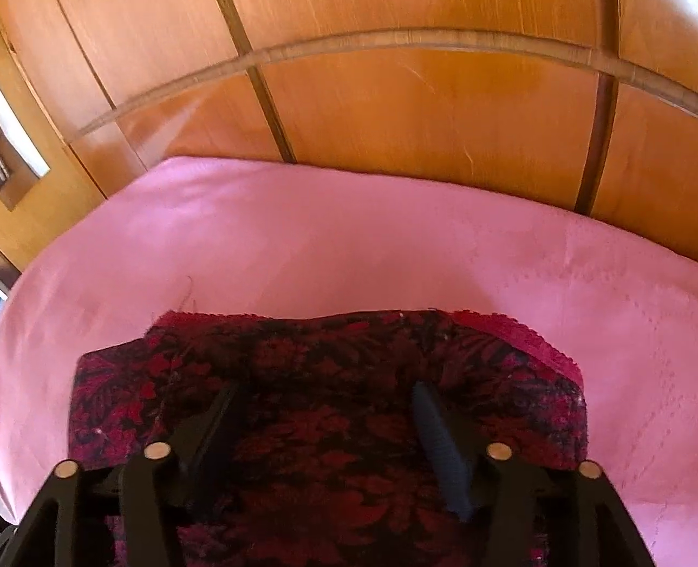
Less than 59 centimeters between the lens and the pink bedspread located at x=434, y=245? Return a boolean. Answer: true
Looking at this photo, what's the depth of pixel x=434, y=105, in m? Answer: Around 0.291 meters.
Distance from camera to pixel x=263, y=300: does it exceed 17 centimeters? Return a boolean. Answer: true
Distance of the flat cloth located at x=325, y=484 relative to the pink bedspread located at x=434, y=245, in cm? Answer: 21.5 centimeters or so.
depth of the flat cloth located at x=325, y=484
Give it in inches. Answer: Estimated at 3.7 inches.
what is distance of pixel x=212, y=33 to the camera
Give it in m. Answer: I'd estimate 0.293 meters.
